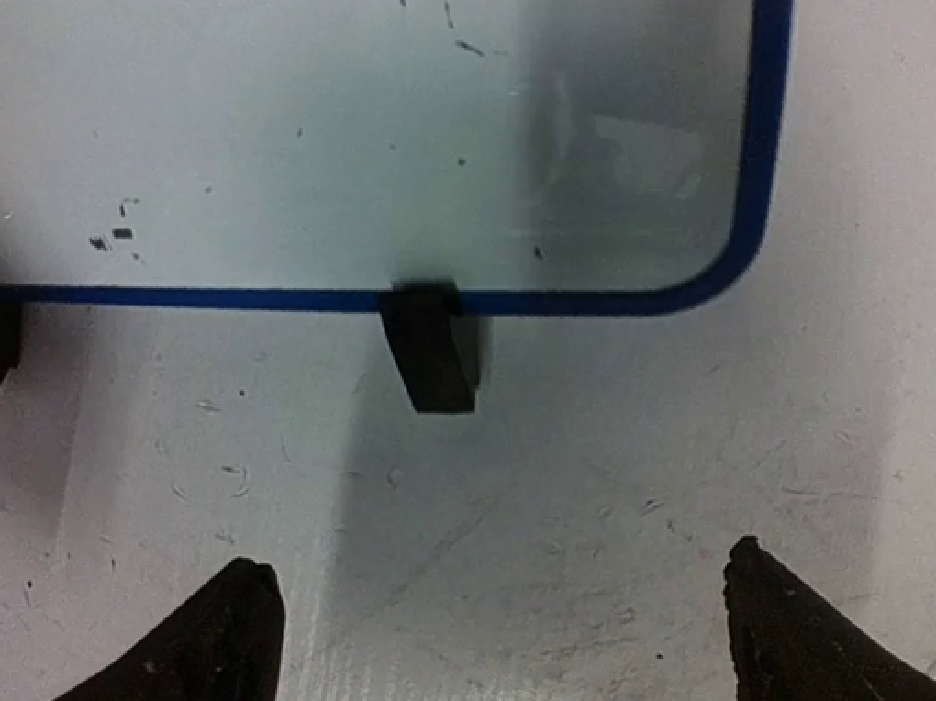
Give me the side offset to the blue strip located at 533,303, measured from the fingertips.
right: 0.7 centimeters

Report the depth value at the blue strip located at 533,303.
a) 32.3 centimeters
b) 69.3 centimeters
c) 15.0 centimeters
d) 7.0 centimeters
c)

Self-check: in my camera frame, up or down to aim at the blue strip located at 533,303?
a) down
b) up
b)

